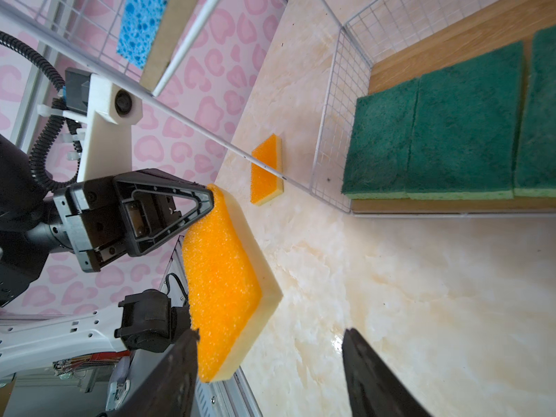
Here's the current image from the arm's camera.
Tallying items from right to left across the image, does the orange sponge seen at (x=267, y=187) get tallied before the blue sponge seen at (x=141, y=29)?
yes
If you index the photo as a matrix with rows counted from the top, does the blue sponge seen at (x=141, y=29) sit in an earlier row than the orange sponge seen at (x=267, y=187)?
yes
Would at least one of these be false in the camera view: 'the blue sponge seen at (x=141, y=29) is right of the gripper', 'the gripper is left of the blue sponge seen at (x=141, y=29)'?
yes
